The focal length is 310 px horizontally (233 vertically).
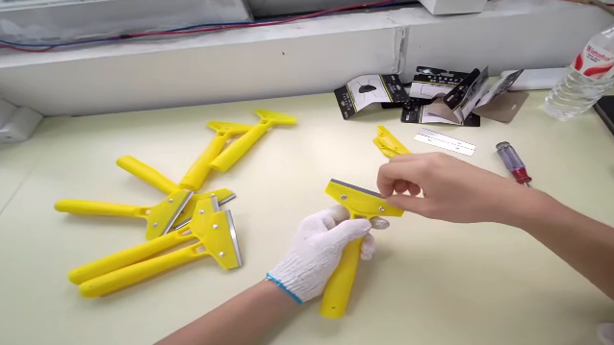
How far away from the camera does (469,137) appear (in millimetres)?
463

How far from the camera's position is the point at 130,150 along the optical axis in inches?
24.42

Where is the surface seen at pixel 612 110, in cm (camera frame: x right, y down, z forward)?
(50.0, -13.6, 43.2)

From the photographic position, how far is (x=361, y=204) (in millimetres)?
348

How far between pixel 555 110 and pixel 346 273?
492 mm

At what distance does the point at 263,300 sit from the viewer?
0.322 metres

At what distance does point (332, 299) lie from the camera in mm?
324

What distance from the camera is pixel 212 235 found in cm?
42.3

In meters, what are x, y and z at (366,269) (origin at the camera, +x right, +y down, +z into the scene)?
(0.072, 0.155, 0.356)

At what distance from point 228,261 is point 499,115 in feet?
1.694

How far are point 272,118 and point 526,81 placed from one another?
0.472 meters

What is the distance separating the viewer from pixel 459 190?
0.244m

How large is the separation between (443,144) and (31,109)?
78.2 centimetres

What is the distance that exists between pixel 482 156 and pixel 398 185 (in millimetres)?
207

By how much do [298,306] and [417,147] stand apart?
339 millimetres

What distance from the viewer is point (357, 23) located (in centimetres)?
50.5

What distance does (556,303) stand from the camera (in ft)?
0.938

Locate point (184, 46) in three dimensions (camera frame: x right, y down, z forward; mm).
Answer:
(-195, -272, 555)
